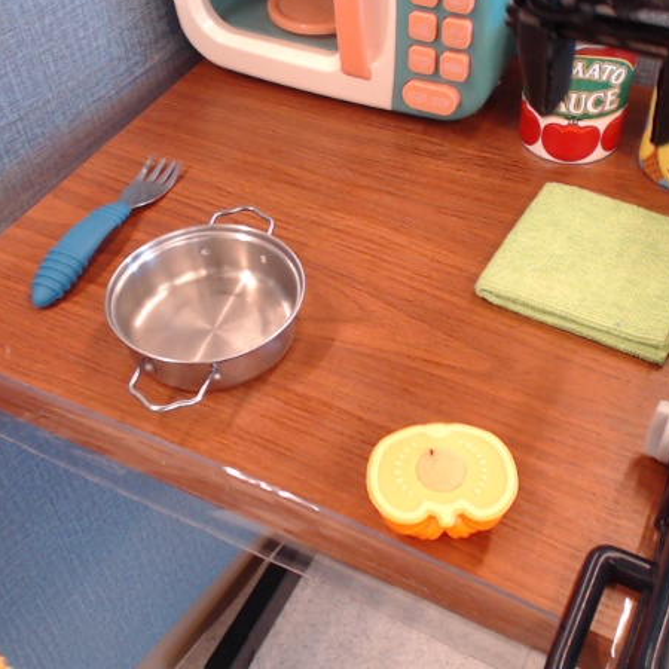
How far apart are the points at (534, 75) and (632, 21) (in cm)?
4.7
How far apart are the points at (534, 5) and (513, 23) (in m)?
0.016
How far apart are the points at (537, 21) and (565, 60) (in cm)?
3.5
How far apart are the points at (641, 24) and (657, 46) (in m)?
0.013
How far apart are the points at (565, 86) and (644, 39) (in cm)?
5.8
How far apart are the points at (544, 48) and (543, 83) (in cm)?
1.8
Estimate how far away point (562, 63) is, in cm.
41.0
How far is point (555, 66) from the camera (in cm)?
40.4
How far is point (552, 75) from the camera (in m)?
0.405
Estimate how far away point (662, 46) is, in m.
0.366
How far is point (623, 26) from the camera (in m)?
0.374
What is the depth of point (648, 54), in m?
0.372
